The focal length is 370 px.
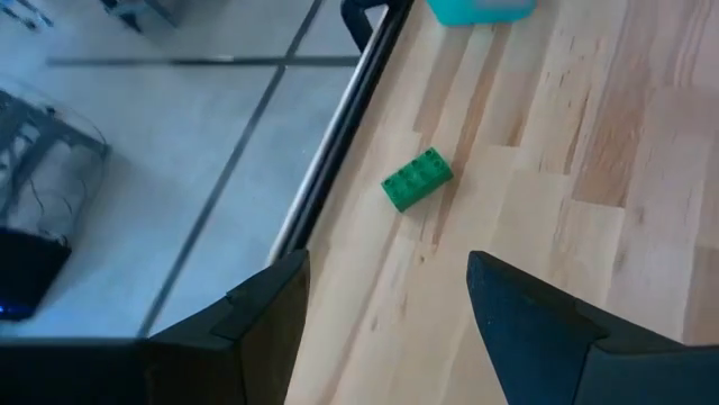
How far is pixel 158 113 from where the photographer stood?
2.646 meters

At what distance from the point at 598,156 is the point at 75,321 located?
8.565 feet

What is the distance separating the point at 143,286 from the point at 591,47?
2.162m

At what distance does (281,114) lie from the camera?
201.8 cm

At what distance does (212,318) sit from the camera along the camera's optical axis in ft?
0.212

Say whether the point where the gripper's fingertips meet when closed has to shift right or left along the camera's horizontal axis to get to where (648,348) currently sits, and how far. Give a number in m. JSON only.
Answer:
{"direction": "right", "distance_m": 0.035}

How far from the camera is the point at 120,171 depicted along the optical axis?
2.528 m

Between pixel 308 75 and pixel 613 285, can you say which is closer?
pixel 613 285

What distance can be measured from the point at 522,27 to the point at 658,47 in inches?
5.10

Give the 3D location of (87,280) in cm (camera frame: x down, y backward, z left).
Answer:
(44.5, -215.4, 164.3)

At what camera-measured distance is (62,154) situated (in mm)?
2860

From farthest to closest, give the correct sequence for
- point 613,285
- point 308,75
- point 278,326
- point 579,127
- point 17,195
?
1. point 17,195
2. point 308,75
3. point 579,127
4. point 613,285
5. point 278,326

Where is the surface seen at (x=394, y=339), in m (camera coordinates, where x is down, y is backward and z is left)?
(0.118, -0.322, -0.029)

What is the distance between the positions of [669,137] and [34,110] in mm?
3472

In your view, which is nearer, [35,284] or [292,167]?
[292,167]

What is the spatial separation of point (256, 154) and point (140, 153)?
44.10 inches

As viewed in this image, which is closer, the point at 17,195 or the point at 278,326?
the point at 278,326

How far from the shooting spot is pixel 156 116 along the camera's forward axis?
8.681ft

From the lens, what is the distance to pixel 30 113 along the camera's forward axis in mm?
2541

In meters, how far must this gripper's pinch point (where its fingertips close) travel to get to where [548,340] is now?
0.048

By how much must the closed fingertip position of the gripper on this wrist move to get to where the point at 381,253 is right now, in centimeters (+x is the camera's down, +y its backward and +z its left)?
(2.8, -25.2, -0.9)

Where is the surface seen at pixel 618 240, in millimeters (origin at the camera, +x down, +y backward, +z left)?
(26, -280, -199)

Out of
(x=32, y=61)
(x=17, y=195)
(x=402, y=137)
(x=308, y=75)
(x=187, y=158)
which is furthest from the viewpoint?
(x=32, y=61)

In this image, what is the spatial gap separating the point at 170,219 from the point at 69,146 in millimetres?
1592

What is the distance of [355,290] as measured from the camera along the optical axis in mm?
357

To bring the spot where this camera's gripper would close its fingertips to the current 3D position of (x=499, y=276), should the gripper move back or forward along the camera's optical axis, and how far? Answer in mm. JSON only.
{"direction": "back", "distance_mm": 22}

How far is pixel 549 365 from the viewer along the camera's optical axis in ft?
0.226
